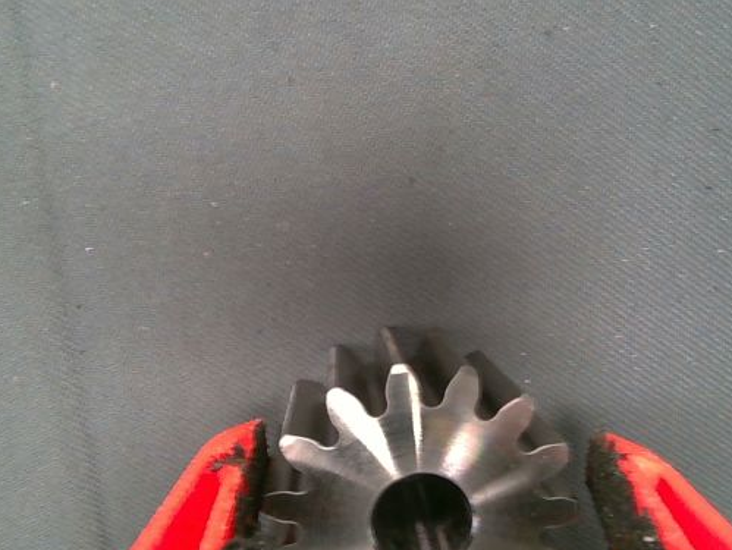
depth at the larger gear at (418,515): 8 centimetres
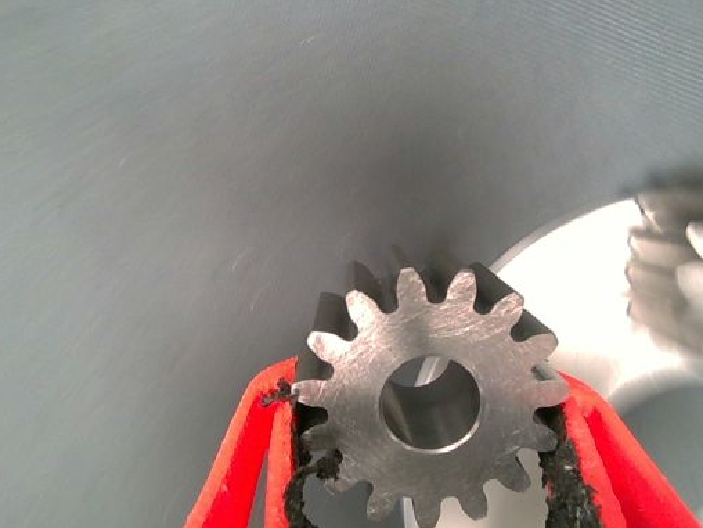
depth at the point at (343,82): 13 centimetres
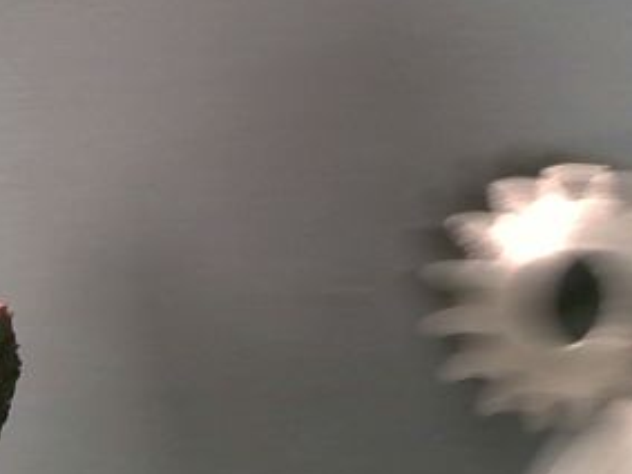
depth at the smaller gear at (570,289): 17 centimetres
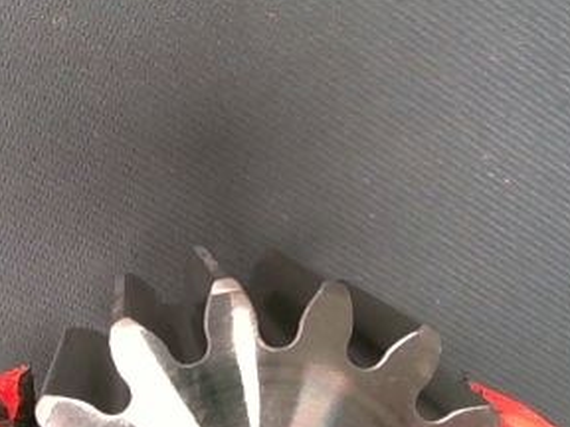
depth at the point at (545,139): 14 centimetres
